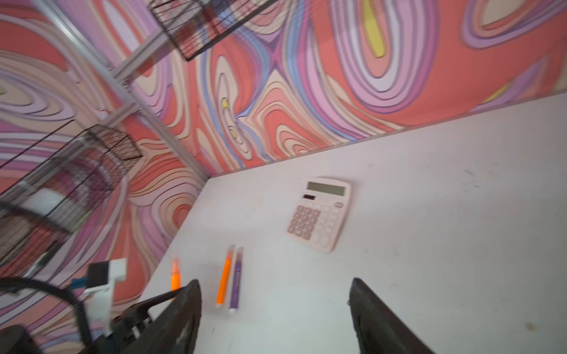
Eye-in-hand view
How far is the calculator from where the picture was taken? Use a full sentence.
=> The camera sees the calculator at a depth of 42.4 centimeters.
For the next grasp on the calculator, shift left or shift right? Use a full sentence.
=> Measured against the claw, the calculator lies right.
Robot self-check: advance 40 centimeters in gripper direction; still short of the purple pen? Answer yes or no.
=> no
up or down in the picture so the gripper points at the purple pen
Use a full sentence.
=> Per the wrist feed, pointing the jaws at the purple pen needs a move down.
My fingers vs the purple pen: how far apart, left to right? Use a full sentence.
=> Centering the tool tip on the purple pen calls for a sideways translation of 7.6 centimeters to the left.
